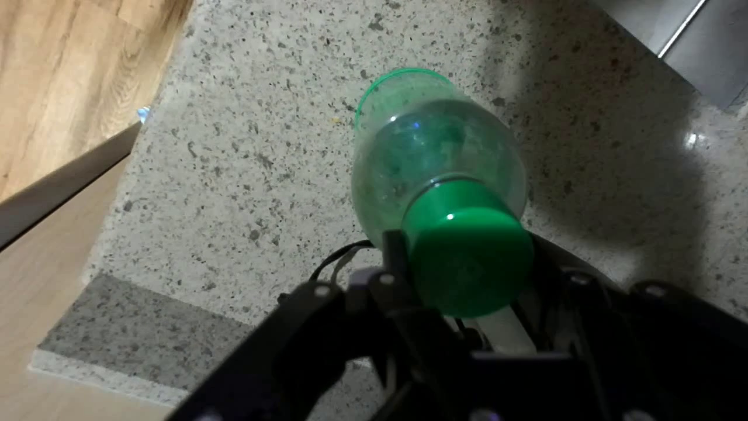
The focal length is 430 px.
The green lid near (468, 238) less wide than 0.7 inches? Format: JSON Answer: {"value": false}
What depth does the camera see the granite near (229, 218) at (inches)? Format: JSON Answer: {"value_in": 15.7}
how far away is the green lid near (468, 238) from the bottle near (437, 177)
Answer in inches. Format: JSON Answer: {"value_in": 1.6}
